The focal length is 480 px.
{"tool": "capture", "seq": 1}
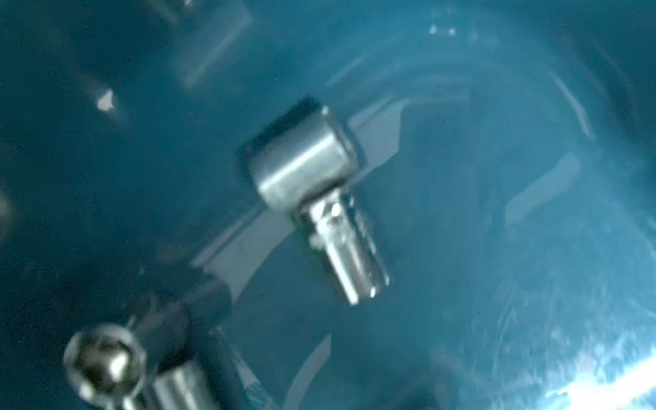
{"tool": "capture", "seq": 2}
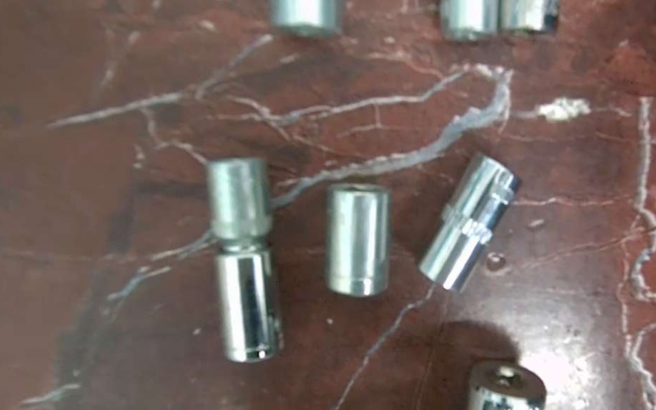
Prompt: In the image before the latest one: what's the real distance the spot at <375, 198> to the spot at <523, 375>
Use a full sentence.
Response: In the real scene, the spot at <375, 198> and the spot at <523, 375> are separated by 5.4 centimetres, point to point.

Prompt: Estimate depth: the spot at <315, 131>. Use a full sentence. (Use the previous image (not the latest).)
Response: The range from the camera to the spot at <315, 131> is 10.1 centimetres.

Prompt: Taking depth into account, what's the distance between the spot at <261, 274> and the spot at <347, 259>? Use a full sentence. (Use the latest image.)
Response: The real-world distance between the spot at <261, 274> and the spot at <347, 259> is approximately 1.7 centimetres.

